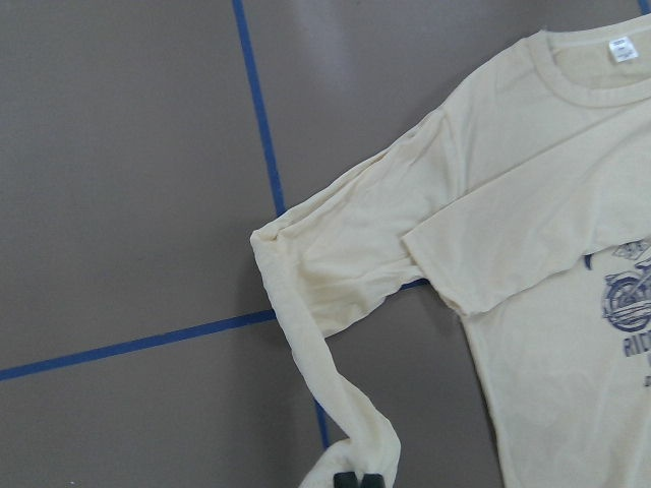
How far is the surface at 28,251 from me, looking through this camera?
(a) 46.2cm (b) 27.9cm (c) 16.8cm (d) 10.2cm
(a) 46.2cm

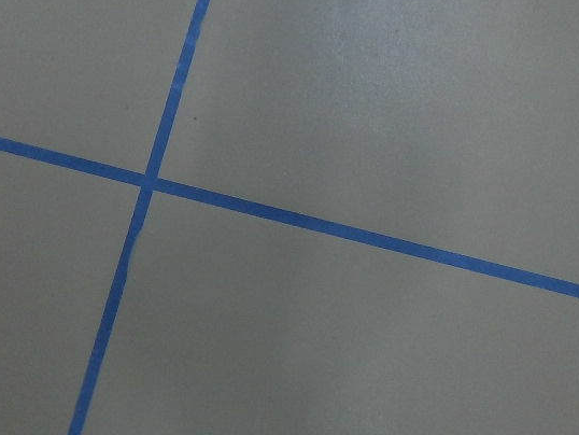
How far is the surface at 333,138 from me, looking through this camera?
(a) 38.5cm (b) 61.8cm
(a) 38.5cm

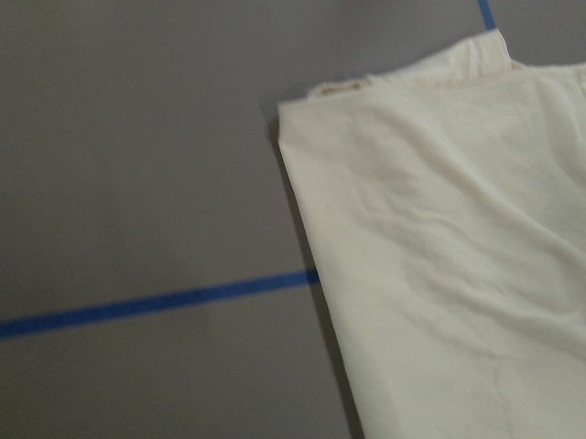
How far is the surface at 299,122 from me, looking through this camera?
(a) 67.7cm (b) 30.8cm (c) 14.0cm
(b) 30.8cm

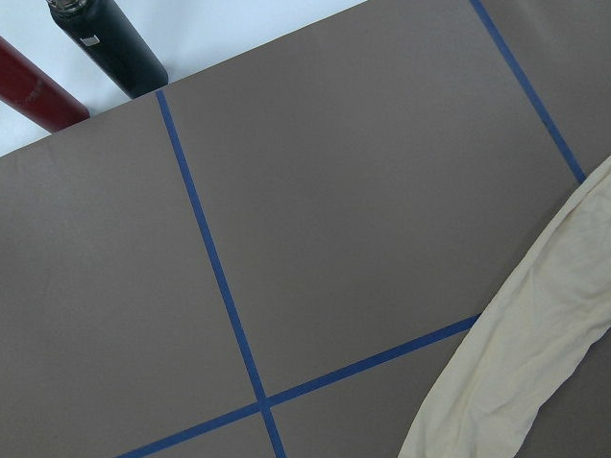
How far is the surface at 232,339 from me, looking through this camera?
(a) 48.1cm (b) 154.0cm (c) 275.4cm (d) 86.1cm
(a) 48.1cm

